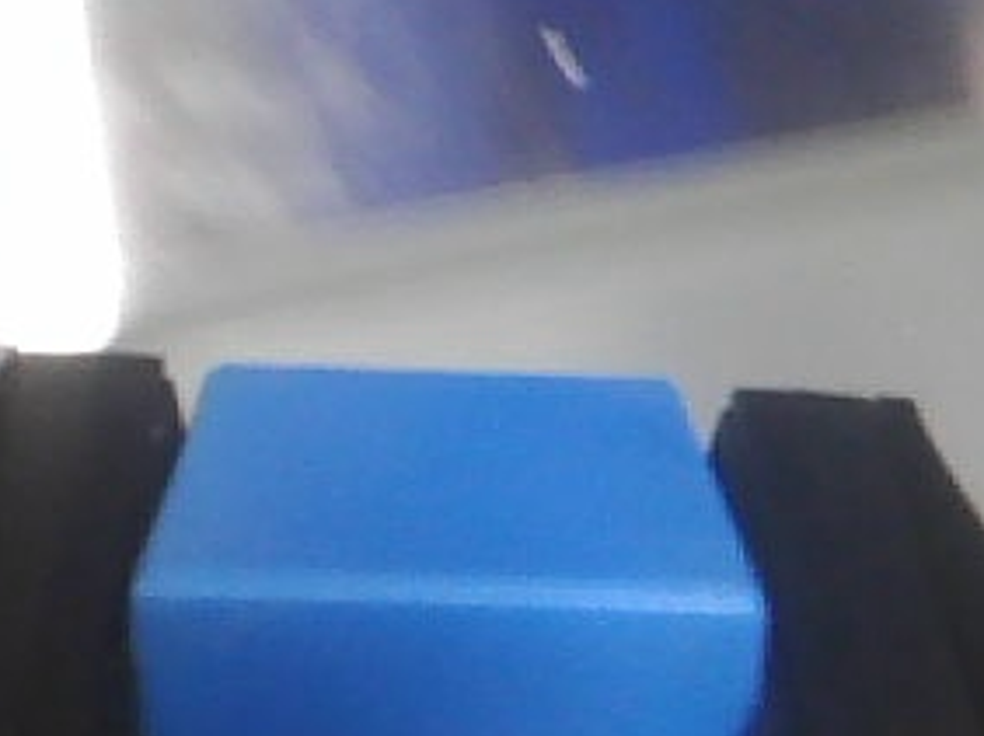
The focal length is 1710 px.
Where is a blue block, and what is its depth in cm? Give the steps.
Location: (448, 608)
Edges: (144, 706), (755, 706)
Apparent size = 755 - 144 = 611 px
Real size: about 3.1 cm
Distance = focal length * real size / apparent size = 1710 * 3.1 / 611 = 8.7 cm
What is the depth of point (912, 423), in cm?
10.7
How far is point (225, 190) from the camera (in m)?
0.341
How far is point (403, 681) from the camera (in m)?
0.088
